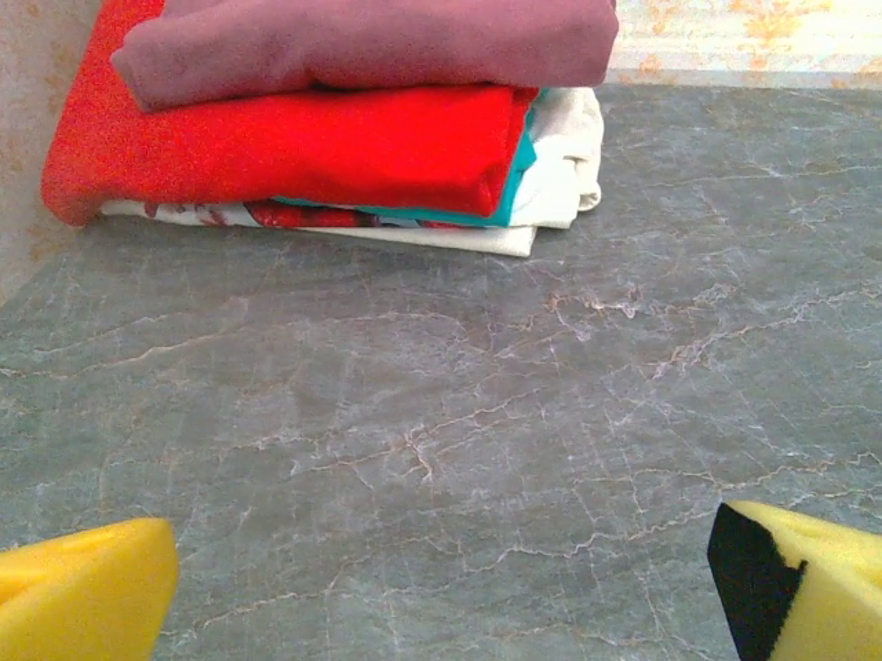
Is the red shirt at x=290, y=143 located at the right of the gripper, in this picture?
No.
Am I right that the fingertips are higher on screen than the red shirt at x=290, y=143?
No.
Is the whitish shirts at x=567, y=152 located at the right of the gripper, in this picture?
Yes.
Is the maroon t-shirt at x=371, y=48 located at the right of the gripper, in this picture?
No.
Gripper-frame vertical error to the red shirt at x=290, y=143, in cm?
Up 4.3 cm.
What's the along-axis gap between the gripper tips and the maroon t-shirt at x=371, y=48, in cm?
19.7 cm.
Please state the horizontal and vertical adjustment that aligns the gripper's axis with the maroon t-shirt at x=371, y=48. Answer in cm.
Left 3.2 cm; up 8.1 cm.
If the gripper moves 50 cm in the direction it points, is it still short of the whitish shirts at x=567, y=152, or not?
No.
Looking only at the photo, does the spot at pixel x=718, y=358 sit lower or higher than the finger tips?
Higher.
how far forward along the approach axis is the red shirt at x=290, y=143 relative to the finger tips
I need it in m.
0.181 m.
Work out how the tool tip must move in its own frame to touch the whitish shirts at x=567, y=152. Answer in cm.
Right 6.4 cm; up 3.4 cm; forward 22.6 cm.
